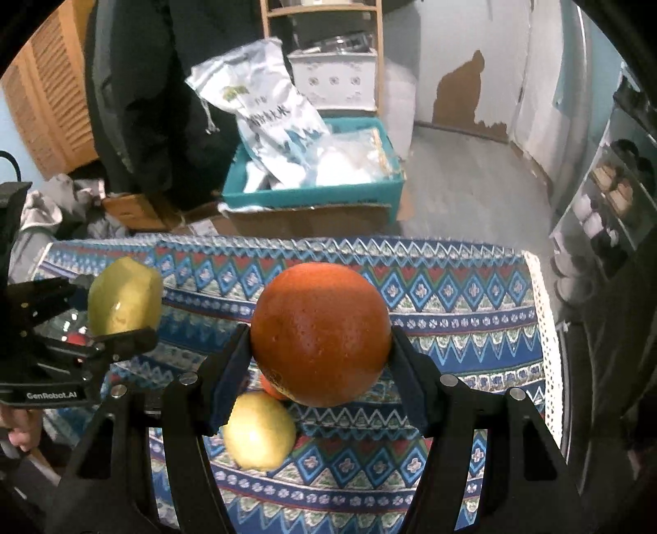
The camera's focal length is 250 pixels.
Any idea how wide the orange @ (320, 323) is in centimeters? Roughly 5.8 centimeters.
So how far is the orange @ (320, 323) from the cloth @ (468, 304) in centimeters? Roughly 26.7 centimeters.
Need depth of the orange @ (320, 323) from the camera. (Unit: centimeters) Roughly 8.8 centimeters.
